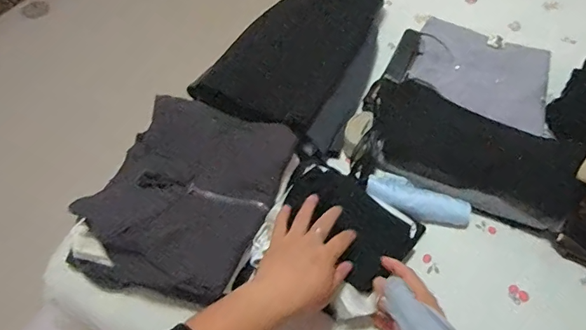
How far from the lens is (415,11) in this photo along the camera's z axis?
92.6 cm

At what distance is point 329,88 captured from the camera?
69.5 centimetres

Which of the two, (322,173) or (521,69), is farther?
(521,69)

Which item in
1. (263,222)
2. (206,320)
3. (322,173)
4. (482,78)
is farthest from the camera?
(482,78)

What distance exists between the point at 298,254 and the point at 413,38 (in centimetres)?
53.5

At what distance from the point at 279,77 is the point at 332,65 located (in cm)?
9.2

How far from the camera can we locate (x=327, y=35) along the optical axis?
2.448 feet

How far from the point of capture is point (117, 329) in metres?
0.619

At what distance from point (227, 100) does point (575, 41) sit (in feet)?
2.411

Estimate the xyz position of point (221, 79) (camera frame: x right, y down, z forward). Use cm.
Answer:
(-10.5, -12.9, 68.2)

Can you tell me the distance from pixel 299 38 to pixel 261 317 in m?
0.468

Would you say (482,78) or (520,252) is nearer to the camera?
(520,252)

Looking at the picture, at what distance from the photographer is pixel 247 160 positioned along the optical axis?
63.9cm

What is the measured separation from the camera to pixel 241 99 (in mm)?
667

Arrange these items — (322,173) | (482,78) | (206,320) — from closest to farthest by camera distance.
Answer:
1. (206,320)
2. (322,173)
3. (482,78)

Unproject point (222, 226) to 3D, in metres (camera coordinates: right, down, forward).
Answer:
(-0.090, 0.080, 0.603)

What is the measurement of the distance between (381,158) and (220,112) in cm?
25.2

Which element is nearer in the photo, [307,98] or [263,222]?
[263,222]

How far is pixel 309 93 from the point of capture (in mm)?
682

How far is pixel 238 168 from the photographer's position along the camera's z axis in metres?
0.637

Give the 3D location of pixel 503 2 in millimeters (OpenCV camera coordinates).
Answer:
(475, -368, 922)

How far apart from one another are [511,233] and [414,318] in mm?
275

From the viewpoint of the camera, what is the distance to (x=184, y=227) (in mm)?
609
